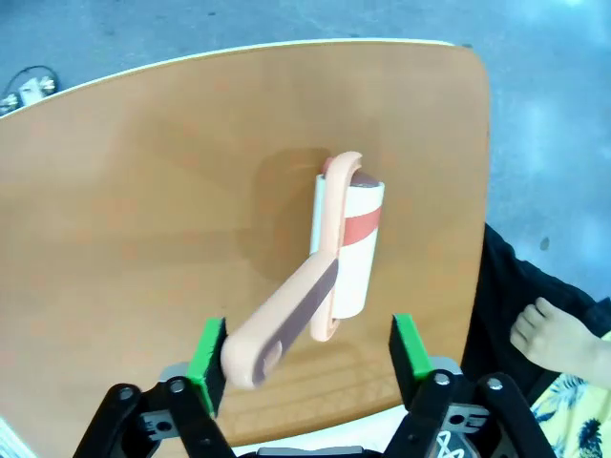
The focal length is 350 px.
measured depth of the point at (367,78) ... 9.2 inches
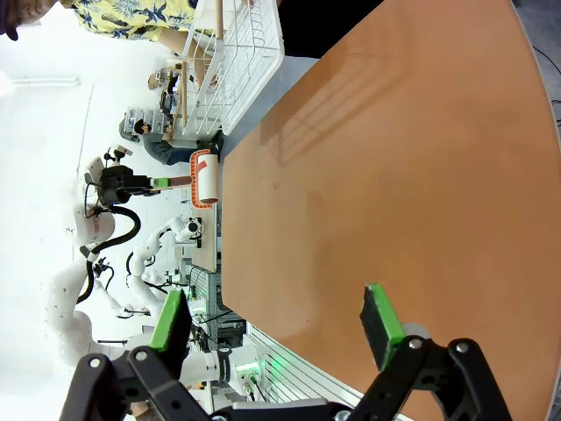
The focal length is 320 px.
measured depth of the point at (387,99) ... 17.2 inches
